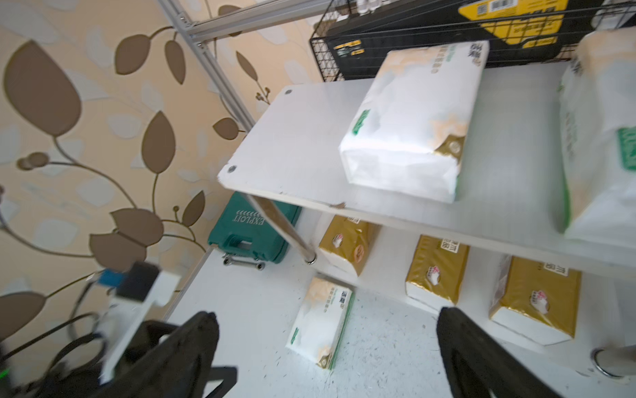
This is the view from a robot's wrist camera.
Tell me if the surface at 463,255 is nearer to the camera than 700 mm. yes
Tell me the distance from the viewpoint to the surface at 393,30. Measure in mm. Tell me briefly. From the viewpoint of this photo, the surface at 393,30 is 259 mm away.
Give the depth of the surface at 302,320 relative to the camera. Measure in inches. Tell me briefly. In this image, the depth of the surface at 302,320 is roughly 18.3 in.
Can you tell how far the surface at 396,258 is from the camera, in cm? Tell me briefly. The estimated depth of the surface at 396,258 from the camera is 45.9 cm.
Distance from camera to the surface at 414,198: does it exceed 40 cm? no
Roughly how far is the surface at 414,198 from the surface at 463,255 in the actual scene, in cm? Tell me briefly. The real-world distance between the surface at 414,198 and the surface at 463,255 is approximately 22.1 cm.
